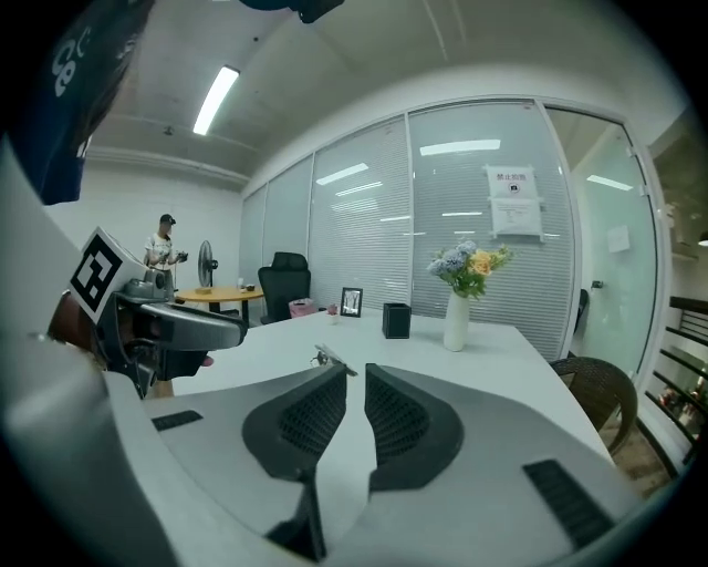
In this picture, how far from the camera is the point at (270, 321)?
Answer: Approximately 109.0 cm.
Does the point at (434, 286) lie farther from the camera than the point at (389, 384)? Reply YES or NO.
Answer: YES.
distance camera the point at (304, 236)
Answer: Approximately 174.2 cm.
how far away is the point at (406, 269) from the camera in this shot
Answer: Approximately 114.5 cm.
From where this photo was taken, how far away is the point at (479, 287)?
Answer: Approximately 40.0 cm.
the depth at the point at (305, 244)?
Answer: Approximately 173.6 cm.
